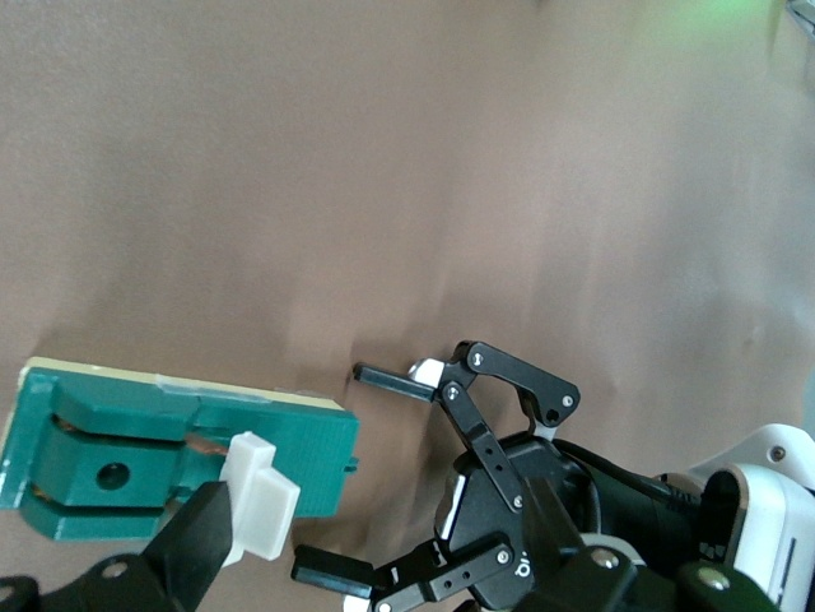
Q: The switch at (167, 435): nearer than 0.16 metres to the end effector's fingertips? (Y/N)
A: Y
